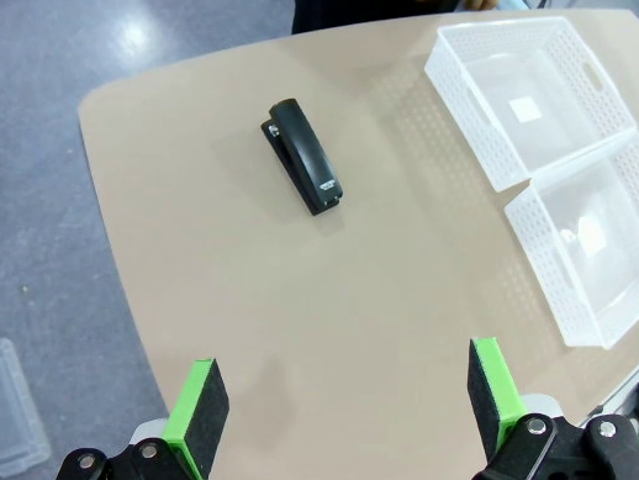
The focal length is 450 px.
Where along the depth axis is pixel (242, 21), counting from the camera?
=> 164.3 cm
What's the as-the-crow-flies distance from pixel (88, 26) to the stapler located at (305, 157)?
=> 162.4 cm
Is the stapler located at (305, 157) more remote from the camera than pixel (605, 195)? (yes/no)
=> no
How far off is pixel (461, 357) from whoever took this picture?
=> 46.0 cm
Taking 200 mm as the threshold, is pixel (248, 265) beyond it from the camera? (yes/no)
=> yes
